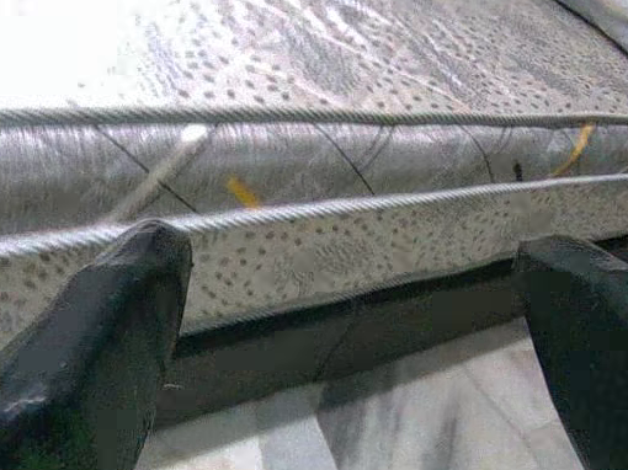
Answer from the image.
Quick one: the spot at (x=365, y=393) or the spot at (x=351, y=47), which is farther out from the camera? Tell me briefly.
Farther: the spot at (x=365, y=393)
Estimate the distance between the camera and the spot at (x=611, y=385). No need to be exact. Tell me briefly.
The camera is 7 cm from the spot at (x=611, y=385).
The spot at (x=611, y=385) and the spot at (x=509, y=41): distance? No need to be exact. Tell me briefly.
Best guess: 63 cm.
